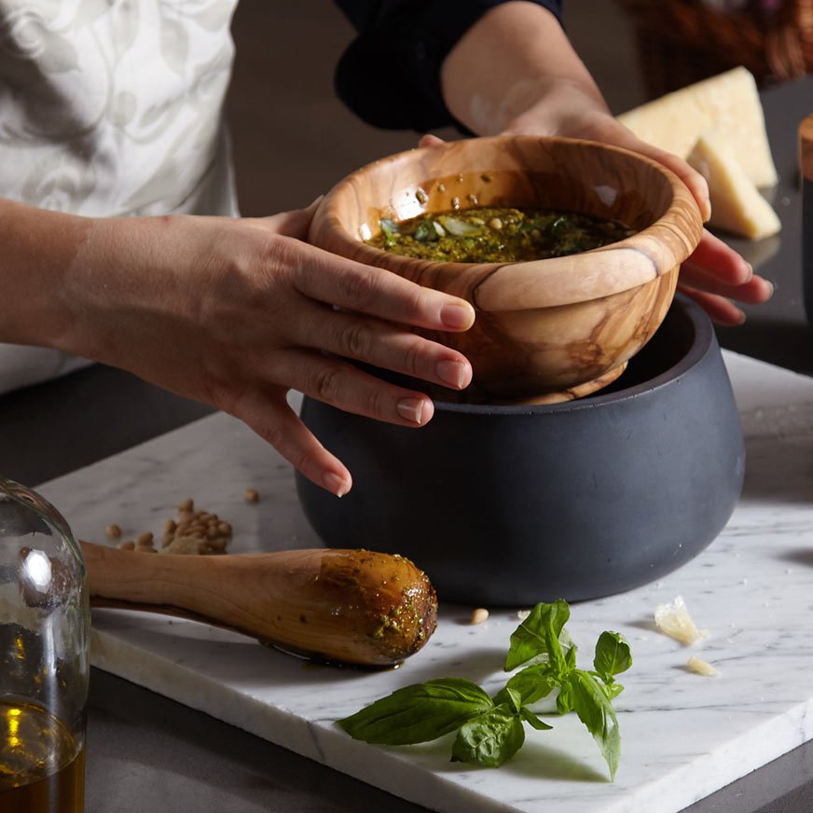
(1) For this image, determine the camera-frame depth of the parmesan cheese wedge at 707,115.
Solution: It's about 1407 millimeters away.
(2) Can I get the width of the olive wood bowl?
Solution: 148 millimeters, roughly.
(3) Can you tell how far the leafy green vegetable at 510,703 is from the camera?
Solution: Roughly 921 millimeters from the viewpoint.
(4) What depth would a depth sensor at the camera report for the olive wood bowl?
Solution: 929 millimeters.
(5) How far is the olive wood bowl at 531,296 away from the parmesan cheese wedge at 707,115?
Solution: Just about 505 millimeters.
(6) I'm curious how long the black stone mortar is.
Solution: 178 millimeters end to end.
